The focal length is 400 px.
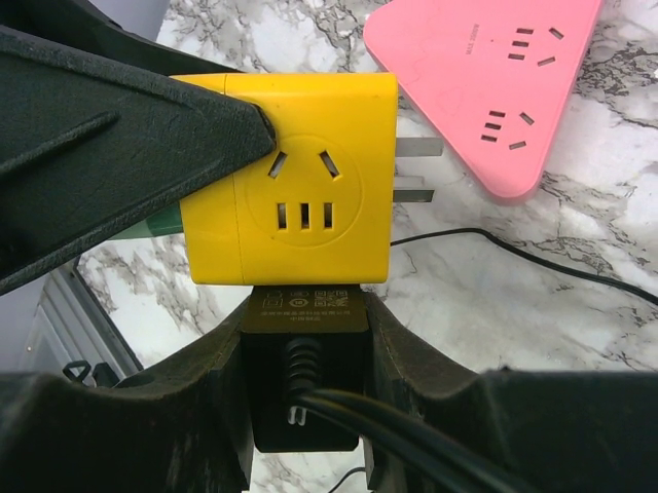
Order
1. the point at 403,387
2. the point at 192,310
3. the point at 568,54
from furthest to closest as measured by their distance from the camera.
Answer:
the point at 192,310
the point at 568,54
the point at 403,387

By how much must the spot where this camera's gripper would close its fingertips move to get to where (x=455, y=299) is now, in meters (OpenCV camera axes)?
(0.080, 0.011, 0.093)

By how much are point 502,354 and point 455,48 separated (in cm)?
16.9

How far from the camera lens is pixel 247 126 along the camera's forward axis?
0.10 metres

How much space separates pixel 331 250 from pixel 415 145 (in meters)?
0.04

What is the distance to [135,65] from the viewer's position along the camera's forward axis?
0.526 ft

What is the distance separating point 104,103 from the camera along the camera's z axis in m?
0.09

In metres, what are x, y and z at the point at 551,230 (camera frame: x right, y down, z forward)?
(0.118, -0.010, 0.216)

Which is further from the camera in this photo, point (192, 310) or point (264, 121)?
point (192, 310)

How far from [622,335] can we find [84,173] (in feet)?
0.76

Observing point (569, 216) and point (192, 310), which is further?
point (192, 310)

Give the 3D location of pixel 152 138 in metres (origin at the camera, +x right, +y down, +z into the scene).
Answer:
(-0.042, -0.026, 0.094)

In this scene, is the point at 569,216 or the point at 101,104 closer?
the point at 101,104

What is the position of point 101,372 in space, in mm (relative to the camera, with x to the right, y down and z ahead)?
(-266, 142, 459)

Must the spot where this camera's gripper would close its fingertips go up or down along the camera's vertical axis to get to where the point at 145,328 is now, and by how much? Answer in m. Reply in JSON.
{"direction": "down", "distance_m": 0.065}

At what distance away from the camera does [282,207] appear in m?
0.11

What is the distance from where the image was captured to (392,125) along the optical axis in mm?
103

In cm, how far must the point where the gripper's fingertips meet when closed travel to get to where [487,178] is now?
11.5

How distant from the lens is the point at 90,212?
0.324ft

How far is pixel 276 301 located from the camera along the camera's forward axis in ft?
0.39

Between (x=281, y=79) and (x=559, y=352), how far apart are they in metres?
0.20

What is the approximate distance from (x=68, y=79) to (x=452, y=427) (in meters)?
0.10

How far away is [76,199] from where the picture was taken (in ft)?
0.32

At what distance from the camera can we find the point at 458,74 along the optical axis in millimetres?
210

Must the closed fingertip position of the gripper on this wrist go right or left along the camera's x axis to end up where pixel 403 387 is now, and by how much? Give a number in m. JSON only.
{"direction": "right", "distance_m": 0.017}

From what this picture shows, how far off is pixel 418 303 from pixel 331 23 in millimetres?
225

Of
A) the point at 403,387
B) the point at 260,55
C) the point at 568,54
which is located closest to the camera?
the point at 403,387
